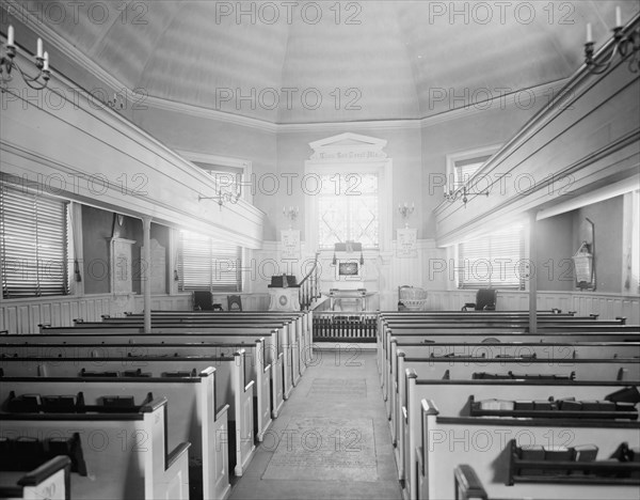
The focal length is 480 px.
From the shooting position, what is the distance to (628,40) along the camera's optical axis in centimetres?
258

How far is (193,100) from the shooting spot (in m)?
12.3

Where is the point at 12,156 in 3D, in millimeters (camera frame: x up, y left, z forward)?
(732, 2415, 3734)

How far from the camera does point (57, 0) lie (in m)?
8.07

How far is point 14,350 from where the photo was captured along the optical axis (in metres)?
4.57

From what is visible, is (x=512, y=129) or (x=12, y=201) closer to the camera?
(x=12, y=201)

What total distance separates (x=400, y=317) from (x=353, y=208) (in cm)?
673

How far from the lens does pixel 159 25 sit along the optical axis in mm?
10398

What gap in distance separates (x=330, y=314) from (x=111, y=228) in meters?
5.10

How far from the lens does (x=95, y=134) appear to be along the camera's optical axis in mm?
4957

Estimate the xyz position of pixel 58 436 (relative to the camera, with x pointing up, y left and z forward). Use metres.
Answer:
(-0.95, 1.33, 2.42)

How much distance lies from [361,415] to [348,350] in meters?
4.33

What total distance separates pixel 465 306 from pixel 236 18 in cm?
844

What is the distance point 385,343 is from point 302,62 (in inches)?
347

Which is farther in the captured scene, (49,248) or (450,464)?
(49,248)

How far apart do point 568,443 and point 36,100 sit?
14.9ft

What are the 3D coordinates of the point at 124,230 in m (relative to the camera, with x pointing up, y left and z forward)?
(0.40, 3.98, 9.68)

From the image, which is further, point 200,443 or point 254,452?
point 254,452

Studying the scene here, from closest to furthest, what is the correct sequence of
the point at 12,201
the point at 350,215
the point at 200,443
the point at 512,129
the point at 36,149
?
the point at 200,443 → the point at 36,149 → the point at 12,201 → the point at 512,129 → the point at 350,215

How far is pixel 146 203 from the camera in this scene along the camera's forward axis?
6.04m

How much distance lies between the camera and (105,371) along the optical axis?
388 centimetres

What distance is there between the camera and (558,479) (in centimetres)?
211

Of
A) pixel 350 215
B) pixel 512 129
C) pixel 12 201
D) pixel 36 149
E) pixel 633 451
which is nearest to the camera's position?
pixel 633 451
